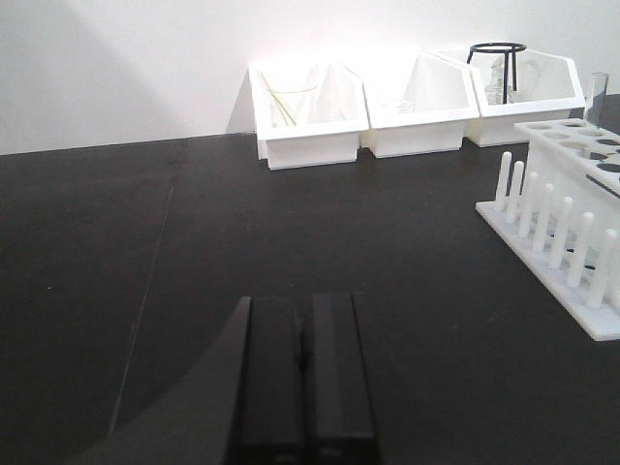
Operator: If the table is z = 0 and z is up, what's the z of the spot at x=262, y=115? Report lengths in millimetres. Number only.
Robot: 81
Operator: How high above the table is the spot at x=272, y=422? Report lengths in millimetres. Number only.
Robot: 194
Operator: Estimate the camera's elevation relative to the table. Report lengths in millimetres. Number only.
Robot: 259
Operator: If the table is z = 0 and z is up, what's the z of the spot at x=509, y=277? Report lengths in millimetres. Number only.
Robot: 0
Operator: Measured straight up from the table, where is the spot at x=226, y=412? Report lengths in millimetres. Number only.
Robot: 199
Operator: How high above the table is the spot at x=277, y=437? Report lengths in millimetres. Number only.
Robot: 195
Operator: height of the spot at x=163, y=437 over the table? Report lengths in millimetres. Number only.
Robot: 201
